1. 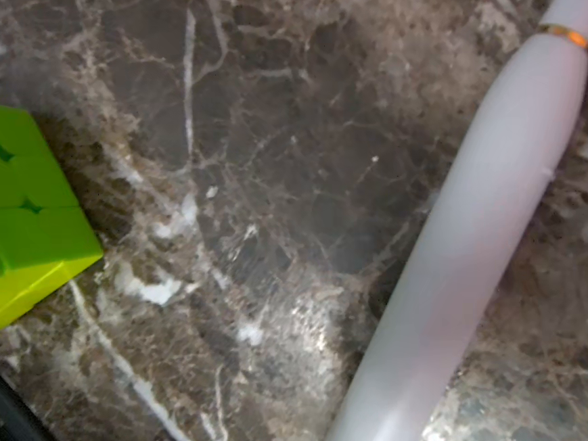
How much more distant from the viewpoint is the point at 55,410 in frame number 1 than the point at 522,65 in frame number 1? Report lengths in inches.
3.3in
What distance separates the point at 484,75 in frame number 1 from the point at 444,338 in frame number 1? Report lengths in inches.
2.7in
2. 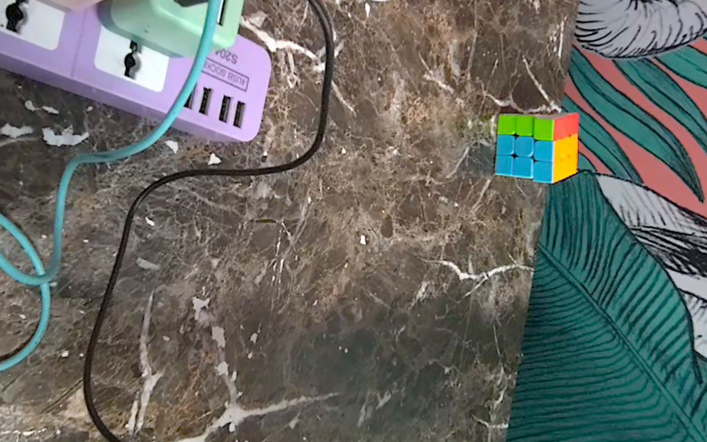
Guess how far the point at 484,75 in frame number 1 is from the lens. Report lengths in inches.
4.8in
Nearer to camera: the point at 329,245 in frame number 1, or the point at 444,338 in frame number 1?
the point at 444,338 in frame number 1
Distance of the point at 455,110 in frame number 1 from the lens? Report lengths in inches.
5.0in
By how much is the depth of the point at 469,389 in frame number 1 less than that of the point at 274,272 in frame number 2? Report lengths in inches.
8.6in
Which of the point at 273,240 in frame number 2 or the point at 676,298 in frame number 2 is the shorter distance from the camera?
the point at 273,240 in frame number 2
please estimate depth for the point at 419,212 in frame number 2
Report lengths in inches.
18.3in
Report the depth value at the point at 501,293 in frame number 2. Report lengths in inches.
23.4in
